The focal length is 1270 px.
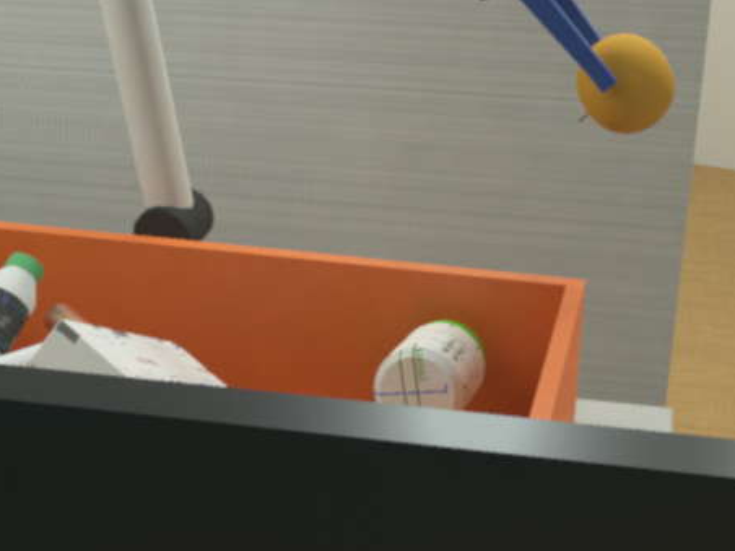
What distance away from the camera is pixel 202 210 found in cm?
115.0

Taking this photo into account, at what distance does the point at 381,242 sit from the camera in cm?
154.8

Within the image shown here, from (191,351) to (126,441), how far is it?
75.1 centimetres

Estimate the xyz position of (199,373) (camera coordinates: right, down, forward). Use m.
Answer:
(-0.127, 0.074, 0.960)

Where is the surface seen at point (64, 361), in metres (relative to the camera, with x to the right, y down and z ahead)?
(-0.190, 0.054, 0.800)

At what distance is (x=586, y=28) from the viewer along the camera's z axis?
3.409 ft

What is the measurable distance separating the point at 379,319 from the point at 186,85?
1.886 feet

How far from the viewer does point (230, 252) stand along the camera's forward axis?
1.070 m

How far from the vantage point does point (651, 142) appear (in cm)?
142.3

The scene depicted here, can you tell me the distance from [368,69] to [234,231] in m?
0.276

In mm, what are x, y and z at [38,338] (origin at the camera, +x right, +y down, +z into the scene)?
(-299, 58, 1158)

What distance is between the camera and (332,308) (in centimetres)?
106.6

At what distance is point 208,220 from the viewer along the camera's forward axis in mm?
1159

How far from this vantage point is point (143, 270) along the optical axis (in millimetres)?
1099

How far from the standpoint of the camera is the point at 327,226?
1555 millimetres
